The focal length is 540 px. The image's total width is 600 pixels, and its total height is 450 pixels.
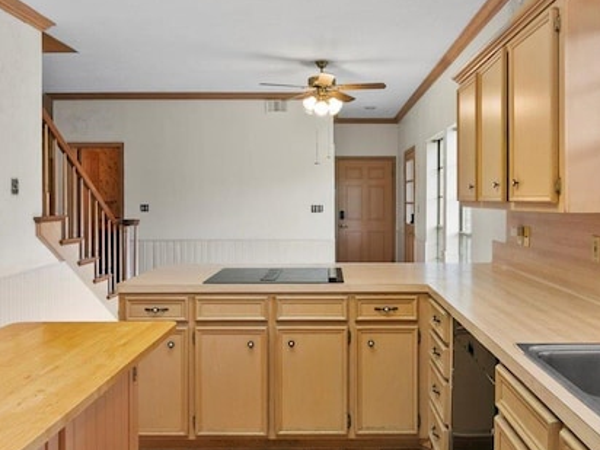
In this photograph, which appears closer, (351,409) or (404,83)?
(351,409)

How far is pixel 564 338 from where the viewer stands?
1631 millimetres

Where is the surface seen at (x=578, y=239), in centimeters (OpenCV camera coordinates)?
(124, 6, 230)

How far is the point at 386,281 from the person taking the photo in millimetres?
2934

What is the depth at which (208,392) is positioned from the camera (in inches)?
117

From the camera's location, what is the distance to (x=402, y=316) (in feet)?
9.48

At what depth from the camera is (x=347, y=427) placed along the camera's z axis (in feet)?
9.68

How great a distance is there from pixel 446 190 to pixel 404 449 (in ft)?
10.3

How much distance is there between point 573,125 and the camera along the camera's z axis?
1785 mm

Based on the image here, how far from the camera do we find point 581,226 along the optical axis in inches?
89.4

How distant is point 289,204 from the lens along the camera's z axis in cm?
716

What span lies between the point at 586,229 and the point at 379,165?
6649 mm

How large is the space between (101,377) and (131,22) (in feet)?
11.5

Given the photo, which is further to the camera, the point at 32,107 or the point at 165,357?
the point at 32,107

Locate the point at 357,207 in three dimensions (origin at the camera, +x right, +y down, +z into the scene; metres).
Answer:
(0.97, -0.29, 8.87)

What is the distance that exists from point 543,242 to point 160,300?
6.72 ft

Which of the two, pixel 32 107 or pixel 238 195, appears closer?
pixel 32 107

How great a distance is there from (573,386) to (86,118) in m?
7.10

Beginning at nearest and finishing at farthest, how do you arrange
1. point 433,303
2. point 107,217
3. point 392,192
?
point 433,303, point 107,217, point 392,192

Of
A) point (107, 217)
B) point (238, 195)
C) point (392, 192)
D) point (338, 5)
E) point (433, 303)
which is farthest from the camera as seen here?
point (392, 192)

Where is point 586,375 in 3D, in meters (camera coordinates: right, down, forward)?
(0.84, 0.44, 1.51)

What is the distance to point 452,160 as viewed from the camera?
5353mm

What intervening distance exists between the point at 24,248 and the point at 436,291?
3.19m
